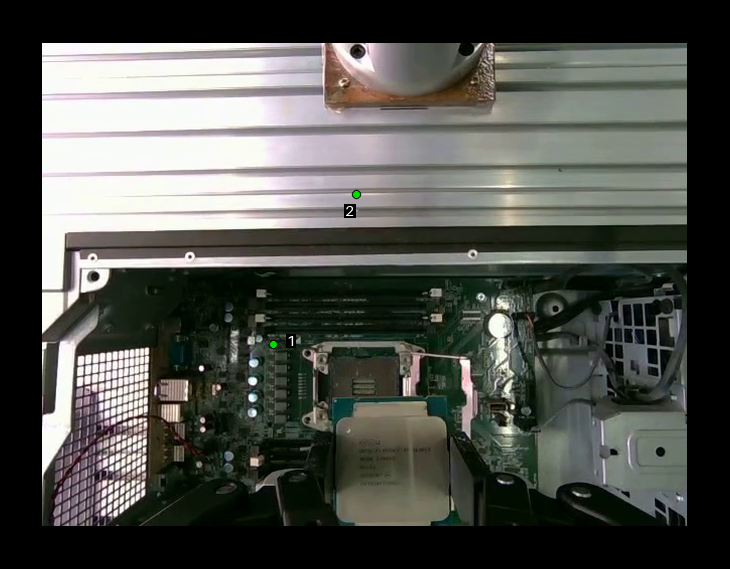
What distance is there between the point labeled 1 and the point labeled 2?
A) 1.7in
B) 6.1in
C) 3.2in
B
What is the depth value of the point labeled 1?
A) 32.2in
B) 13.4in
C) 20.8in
B
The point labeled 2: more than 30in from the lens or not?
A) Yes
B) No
B
